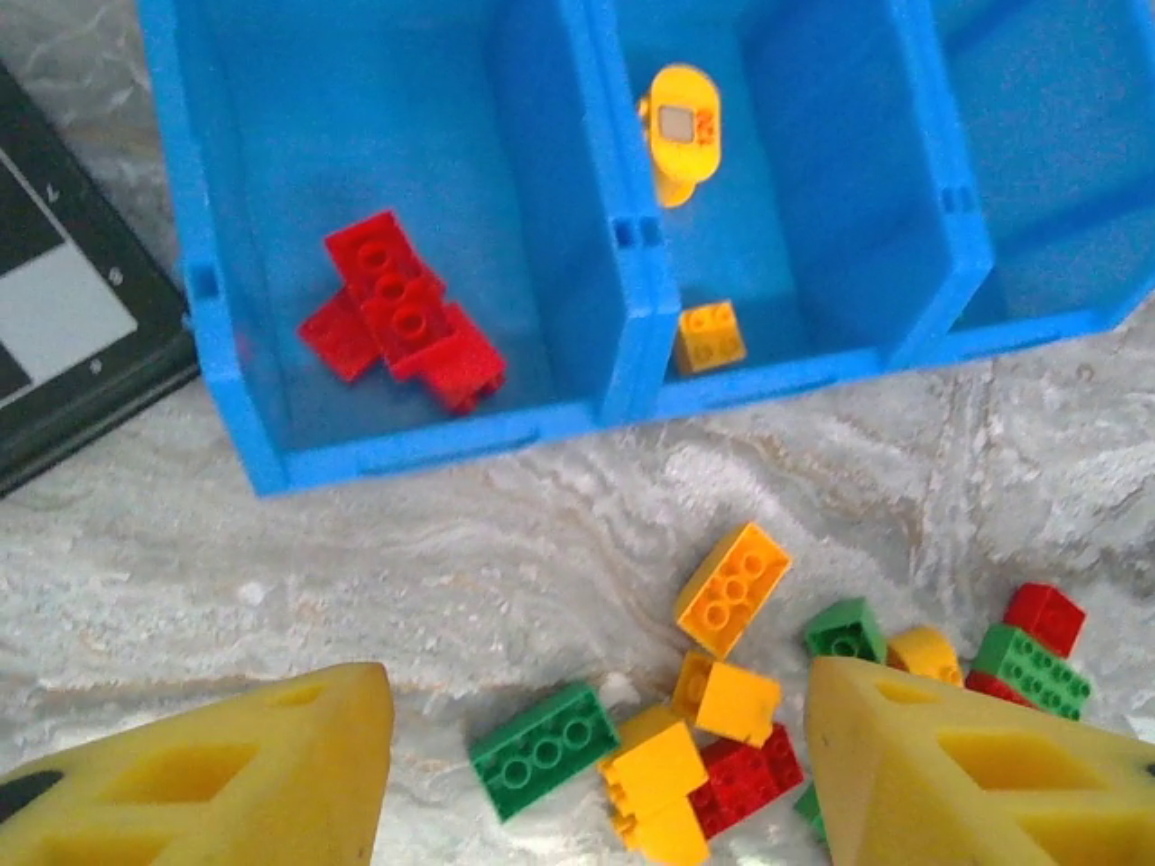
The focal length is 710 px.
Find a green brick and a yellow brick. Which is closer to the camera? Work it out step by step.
Green brick: pixel (538, 749), depth ≈ 32.7 cm
Yellow brick: pixel (731, 585), depth ≈ 36.4 cm
Depths: 32.7 < 36.4
Answer: green brick
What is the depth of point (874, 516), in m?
0.409
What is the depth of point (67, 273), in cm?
27.2
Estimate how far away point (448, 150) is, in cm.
35.8
